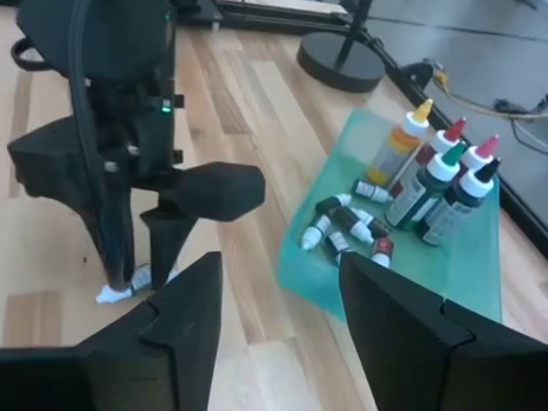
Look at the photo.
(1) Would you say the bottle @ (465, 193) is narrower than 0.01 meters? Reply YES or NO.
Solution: NO
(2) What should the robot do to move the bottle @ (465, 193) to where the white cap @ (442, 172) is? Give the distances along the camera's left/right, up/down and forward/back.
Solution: left: 0.025 meters, up: 0.021 meters and back: 0.002 meters
